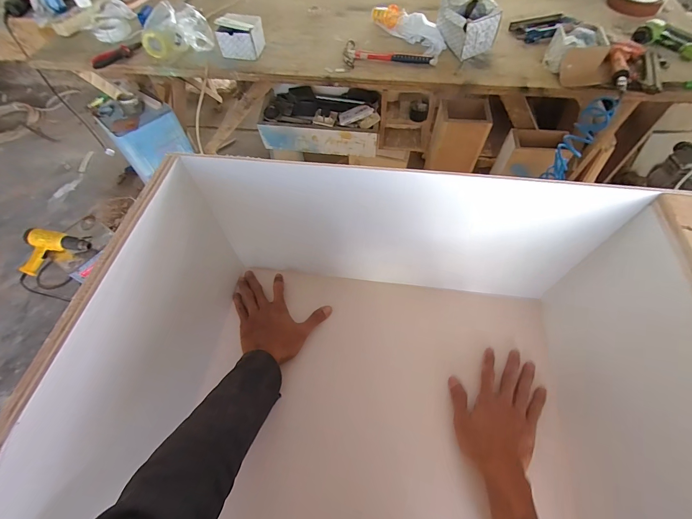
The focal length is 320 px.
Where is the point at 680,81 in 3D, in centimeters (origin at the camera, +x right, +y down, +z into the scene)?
(99.0, -52.5, 93.7)

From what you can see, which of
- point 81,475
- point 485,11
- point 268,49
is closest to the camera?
point 81,475

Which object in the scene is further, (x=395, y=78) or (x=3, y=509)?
(x=395, y=78)

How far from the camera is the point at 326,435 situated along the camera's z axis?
1.795 feet

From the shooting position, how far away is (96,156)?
1.73m

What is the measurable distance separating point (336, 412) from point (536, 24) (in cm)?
138.9

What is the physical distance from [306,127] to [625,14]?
1232 millimetres

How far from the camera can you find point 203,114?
1988 millimetres

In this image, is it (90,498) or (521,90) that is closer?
(90,498)

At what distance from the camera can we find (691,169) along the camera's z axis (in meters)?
1.24

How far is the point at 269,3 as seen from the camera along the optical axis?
4.114ft

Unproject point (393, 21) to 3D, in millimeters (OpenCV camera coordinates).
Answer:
(168, -843, 1124)

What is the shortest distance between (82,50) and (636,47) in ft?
5.90

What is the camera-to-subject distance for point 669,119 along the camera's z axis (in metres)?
1.60

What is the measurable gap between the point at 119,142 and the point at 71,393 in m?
1.13

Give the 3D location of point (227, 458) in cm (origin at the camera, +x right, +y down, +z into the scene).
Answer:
(-12.6, 21.2, 33.8)

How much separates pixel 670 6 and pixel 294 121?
1420 millimetres

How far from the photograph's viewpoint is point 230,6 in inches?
49.36

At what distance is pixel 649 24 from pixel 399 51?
0.81m

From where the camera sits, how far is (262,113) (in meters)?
1.18

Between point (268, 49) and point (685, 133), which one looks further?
point (685, 133)

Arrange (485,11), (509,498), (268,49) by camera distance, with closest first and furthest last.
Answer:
(509,498)
(485,11)
(268,49)

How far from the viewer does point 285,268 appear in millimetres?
604
